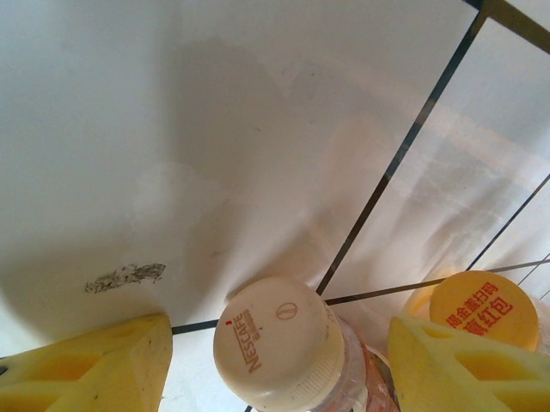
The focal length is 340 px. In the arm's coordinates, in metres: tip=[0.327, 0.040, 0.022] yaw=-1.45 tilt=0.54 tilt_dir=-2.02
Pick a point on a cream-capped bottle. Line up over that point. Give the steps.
Cream-capped bottle: at (279, 348)
Where the gripper would land: (278, 331)
Gap right in the picture ≈ -0.005 m
Gap up in the picture ≈ 0.012 m (measured in the arm's xy plane; from this camera angle, the point appears below the landing spot)
Picture right, in the arm's axes = (cos(yaw), sin(yaw)) = (cos(-1.45), sin(-1.45)) = (0.121, -0.993)
Picture up, in the arm's axes = (-sin(yaw), cos(yaw)) = (0.993, 0.121)
Move = gap right * picture right + gap up * picture up = -0.005 * (0.121, -0.993) + 0.012 * (0.993, 0.121) = (0.011, 0.006) m
New position = tip + move = (0.327, 0.040) + (0.011, 0.006) = (0.338, 0.046) m
Length of the move = sqrt(0.011^2 + 0.006^2) = 0.013 m
Already lined up (within 0.02 m)? 0.013 < 0.02, so yes
